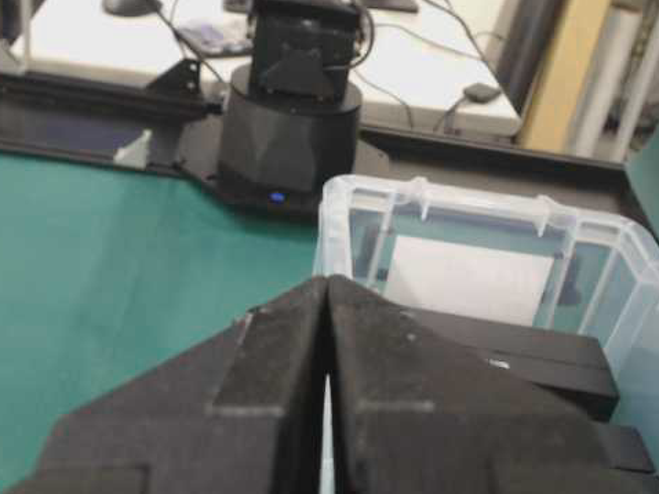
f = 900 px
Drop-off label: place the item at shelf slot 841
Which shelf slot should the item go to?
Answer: Shelf slot 841
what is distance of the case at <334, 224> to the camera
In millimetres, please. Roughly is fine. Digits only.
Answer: 471
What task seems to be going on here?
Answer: The gripper may be putting black box-like items into a clear bin or taking them out, though one photo can't show which.
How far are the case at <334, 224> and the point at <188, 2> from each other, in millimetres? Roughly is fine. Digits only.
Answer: 984
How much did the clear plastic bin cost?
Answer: The photo doesn't show what the bin cost, so I can't tell.
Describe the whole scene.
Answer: Dark gripper fingers reach in from the bottom of the view over a green work surface, with a clear plastic bin holding black box-like items on the right. A black piece of equipment with a round base and a small blue light stands at the back edge. Behind it is a white table with cables and a few dark items on it.
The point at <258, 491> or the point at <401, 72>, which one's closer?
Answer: point at <258, 491>
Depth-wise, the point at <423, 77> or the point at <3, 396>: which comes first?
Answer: point at <3, 396>
